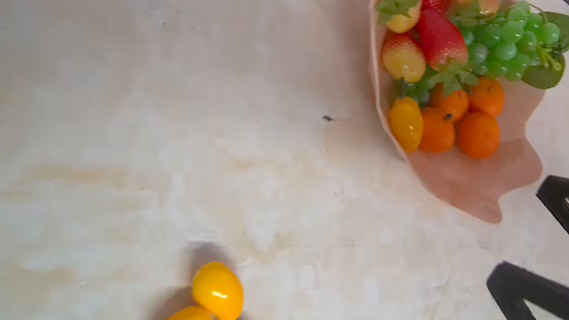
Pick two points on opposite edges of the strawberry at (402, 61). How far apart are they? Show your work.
Actual size ≈ 3.7 cm
Edge pixels: (397, 78), (410, 36)
Apparent size = sqrt((410 - 397)^2 + (78 - 36)^2) = 44 px
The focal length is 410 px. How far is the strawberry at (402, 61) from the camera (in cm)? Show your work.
Depth = focal length * actual size / apparent size = 410 * 3.7 / 44 = 34.5 cm
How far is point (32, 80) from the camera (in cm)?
21.9
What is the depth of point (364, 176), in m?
0.35
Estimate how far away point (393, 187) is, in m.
0.37
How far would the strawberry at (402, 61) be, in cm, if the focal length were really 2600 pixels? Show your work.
Depth = focal length * actual size / apparent size = 2600 * 3.7 / 44 = 218.6 cm
